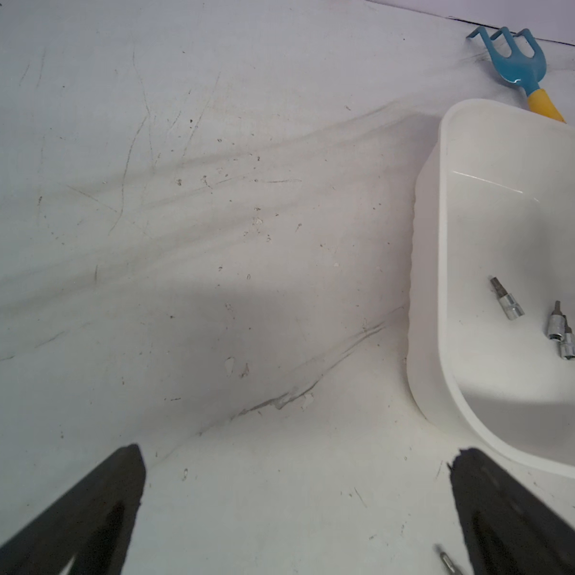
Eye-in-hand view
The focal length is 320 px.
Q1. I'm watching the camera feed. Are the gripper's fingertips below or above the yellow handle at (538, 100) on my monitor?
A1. below

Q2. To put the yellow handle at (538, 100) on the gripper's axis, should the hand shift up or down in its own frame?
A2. up

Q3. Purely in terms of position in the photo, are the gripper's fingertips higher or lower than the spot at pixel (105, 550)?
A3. higher

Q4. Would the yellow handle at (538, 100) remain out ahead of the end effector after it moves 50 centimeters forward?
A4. nope

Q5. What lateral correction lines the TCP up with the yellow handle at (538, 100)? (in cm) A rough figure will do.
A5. 25 centimeters to the right

